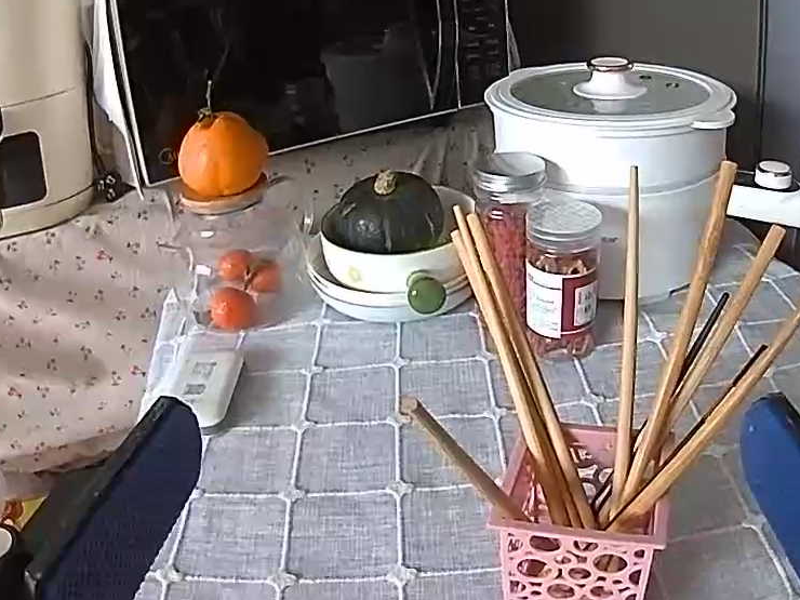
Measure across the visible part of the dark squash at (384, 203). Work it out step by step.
True span ≈ 7.4 cm
Edges: (384, 171), (384, 253)
Apparent span = 253 - 171 = 82 px
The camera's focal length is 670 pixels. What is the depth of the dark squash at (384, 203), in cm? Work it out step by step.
Distance from the camera = focal length × true span / apparent span = 670 × 7.4 / 82 = 60.5 cm
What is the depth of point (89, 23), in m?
0.650
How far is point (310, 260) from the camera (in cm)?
61.5
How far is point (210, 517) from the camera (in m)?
0.382
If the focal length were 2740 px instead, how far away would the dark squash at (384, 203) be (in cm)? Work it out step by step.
Distance from the camera = focal length × true span / apparent span = 2740 × 7.4 / 82 = 247.3 cm
